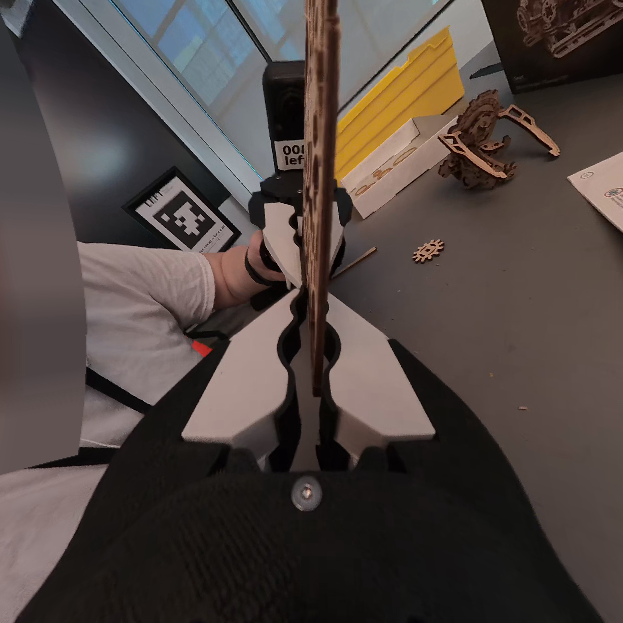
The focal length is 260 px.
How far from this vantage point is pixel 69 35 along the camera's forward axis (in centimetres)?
107.4

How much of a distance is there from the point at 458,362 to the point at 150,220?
0.965 metres

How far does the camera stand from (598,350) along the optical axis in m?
0.123

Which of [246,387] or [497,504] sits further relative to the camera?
[246,387]

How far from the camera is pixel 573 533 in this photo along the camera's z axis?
9.5 centimetres

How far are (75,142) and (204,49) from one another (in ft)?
5.769

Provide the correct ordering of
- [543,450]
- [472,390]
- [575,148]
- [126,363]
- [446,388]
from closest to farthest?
[446,388], [543,450], [472,390], [575,148], [126,363]

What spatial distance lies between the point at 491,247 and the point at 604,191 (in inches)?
2.64

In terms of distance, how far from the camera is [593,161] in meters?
0.194

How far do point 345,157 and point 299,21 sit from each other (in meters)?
2.650

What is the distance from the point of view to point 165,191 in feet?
2.871

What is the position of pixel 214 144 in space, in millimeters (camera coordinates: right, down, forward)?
(-942, -1628, 2549)

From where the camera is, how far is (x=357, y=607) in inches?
1.49

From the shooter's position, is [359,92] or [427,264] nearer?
[427,264]

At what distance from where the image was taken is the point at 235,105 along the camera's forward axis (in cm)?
246.0

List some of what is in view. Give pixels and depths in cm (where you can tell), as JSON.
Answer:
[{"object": "yellow bin", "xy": [404, 101], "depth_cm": 47.2}, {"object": "dark kit box", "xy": [556, 43], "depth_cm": 26.2}, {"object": "loose wooden gear", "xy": [428, 251], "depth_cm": 25.6}, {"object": "white box", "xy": [387, 172]}, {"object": "partly built wooden model", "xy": [478, 148]}, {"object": "thin wooden strip", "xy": [358, 260], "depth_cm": 33.5}]

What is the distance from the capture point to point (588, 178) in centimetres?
18.7

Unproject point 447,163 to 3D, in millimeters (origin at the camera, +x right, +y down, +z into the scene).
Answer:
(142, -154, 272)
